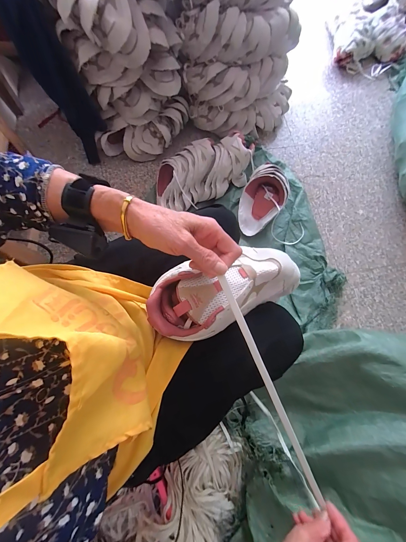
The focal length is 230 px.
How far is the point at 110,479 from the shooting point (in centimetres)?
29.9

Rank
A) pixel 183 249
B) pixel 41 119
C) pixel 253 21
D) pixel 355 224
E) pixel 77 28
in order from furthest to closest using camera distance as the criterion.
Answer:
pixel 41 119, pixel 355 224, pixel 253 21, pixel 77 28, pixel 183 249

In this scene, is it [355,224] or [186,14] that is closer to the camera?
[186,14]

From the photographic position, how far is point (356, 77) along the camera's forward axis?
1.299 metres

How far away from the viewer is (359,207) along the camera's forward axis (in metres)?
1.004

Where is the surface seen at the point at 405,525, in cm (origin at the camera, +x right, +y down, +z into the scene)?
(44.7, 55.9, 52.2)

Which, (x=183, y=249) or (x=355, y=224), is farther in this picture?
(x=355, y=224)

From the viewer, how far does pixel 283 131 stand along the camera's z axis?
1111 millimetres

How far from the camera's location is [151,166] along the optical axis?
1008 mm

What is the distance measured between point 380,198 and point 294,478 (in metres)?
1.099

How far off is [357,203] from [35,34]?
129.5 cm

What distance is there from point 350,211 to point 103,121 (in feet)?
3.516

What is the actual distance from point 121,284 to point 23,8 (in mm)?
894

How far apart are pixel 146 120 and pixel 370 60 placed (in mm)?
1411

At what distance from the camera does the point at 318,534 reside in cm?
30.1

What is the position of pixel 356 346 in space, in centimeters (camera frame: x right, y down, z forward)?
(40.7, 20.0, 62.2)

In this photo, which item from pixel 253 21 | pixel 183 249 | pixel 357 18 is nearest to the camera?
pixel 183 249

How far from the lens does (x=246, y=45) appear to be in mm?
752

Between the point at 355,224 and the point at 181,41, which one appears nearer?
the point at 181,41

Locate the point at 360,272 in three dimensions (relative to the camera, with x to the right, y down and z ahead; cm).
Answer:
(61.2, 0.5, 90.7)

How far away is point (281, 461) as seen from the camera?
1.781 feet

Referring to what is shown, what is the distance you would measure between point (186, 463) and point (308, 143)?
1.326 meters

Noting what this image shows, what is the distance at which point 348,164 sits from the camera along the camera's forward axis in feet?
3.514
